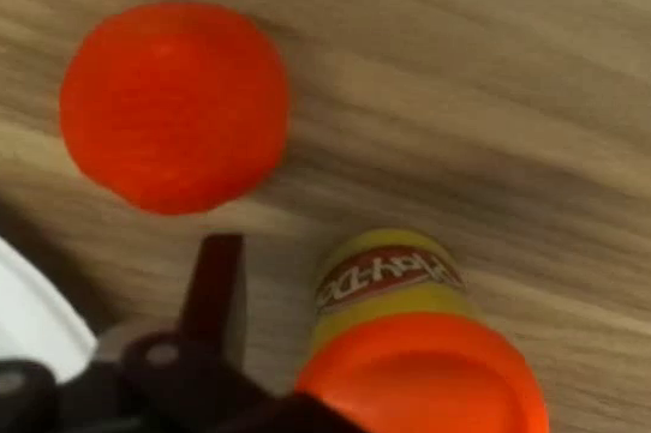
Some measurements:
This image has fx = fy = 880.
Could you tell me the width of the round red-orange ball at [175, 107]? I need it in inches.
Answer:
The breadth of the round red-orange ball at [175, 107] is about 1.7 inches.
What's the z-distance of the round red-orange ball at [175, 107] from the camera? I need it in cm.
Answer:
Along the camera's viewing axis, the round red-orange ball at [175, 107] is 15.6 centimetres out.
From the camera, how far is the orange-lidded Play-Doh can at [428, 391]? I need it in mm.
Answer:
The orange-lidded Play-Doh can at [428, 391] lies at roughly 166 millimetres from the camera.
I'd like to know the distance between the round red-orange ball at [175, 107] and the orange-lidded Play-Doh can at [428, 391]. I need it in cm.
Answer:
A string stretched from the round red-orange ball at [175, 107] to the orange-lidded Play-Doh can at [428, 391] would measure 7.1 centimetres.
